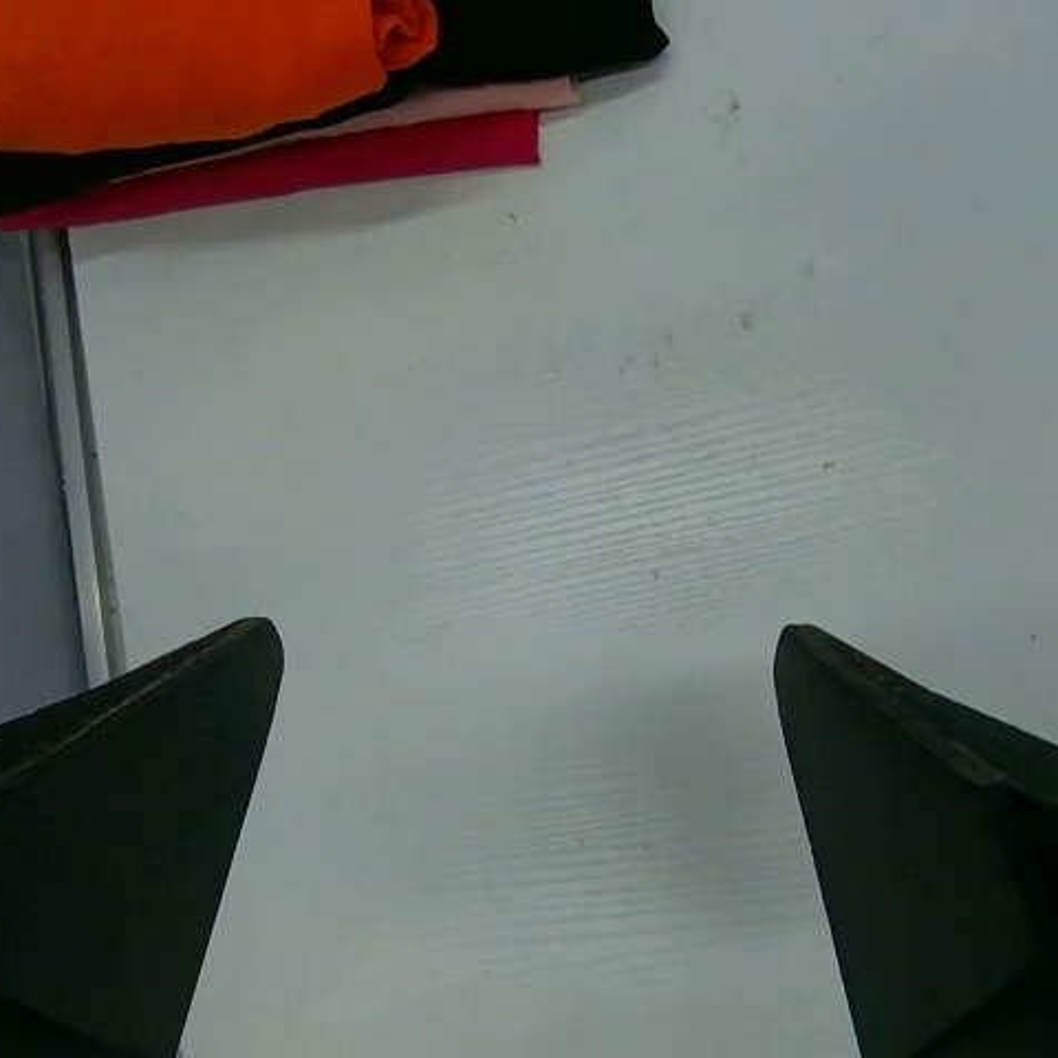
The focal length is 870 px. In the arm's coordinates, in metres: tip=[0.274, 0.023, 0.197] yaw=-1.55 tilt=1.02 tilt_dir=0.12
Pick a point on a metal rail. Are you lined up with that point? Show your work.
Metal rail: at (65, 441)
Going straight down, the gripper lands at: (616, 649)
Offset right in the picture ≈ -0.250 m
Offset up in the picture ≈ 0.090 m
Picture right, in the arm's axes = (cos(yaw), sin(yaw)) = (cos(-1.55), sin(-1.55)) = (0.021, -1.000)
Picture up, in the arm's axes = (-sin(yaw), cos(yaw)) = (1.000, 0.021)
Move = offset right × picture right + offset up × picture up = -0.250 × (0.021, -1.000) + 0.090 × (1.000, 0.021) = (0.085, 0.252) m
New position = tip + move = (0.274, 0.023) + (0.085, 0.252) = (0.359, 0.275) m
Distance to move = √(0.085² + 0.252²) = 0.266 m
Lined up (within 0.02 m)? 0.266 ≥ 0.02, so no
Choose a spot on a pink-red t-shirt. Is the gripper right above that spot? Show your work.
Pink-red t-shirt: at (303, 166)
Going straight down, the gripper lands at: (616, 649)
Offset right in the picture ≈ -0.124 m
Offset up in the picture ≈ 0.192 m
Picture right, in the arm's axes = (cos(yaw), sin(yaw)) = (cos(-1.55), sin(-1.55)) = (0.021, -1.000)
Picture up, in the arm's axes = (-sin(yaw), cos(yaw)) = (1.000, 0.021)
Move = offset right × picture right + offset up × picture up = -0.124 × (0.021, -1.000) + 0.192 × (1.000, 0.021) = (0.189, 0.128) m
New position = tip + move = (0.274, 0.023) + (0.189, 0.128) = (0.463, 0.151) m
Distance to move = √(0.189² + 0.128²) = 0.228 m
Lined up (within 0.02 m)? 0.228 ≥ 0.02, so no
